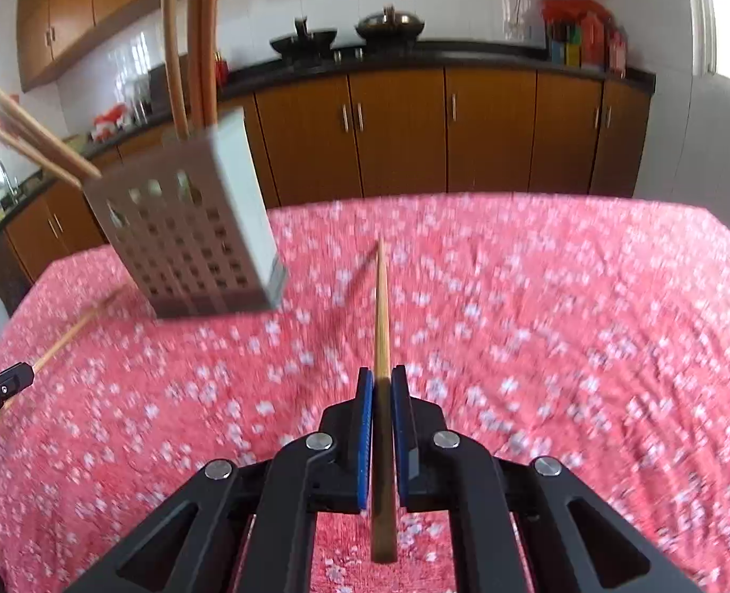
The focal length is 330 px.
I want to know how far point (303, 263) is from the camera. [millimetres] 280 millimetres.
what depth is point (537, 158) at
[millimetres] 1227 millimetres.
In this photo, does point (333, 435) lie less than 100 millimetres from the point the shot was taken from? Yes.
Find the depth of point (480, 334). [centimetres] 20.1 centimetres.
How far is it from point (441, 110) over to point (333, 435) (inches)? 51.9 inches.
